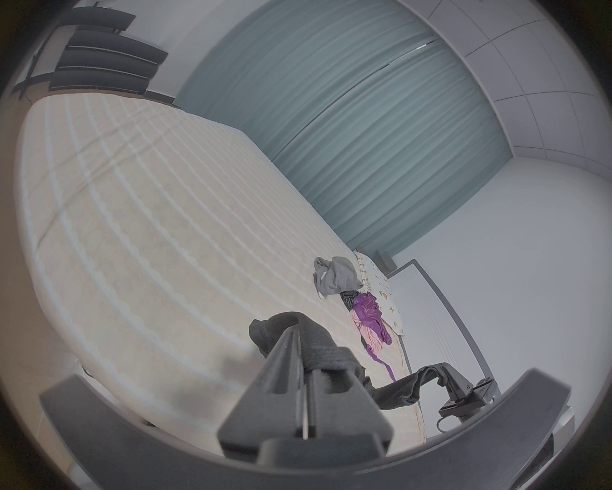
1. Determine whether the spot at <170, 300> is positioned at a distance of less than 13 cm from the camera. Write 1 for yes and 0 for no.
0
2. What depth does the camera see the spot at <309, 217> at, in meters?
Roughly 1.117 m.
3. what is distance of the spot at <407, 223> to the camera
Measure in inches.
64.8 in.
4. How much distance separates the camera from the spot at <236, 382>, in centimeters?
Approximately 20.9 cm.
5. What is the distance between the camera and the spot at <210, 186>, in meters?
The spot at <210, 186> sits about 0.461 m away.
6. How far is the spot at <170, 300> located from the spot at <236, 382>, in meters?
They're about 0.172 m apart.
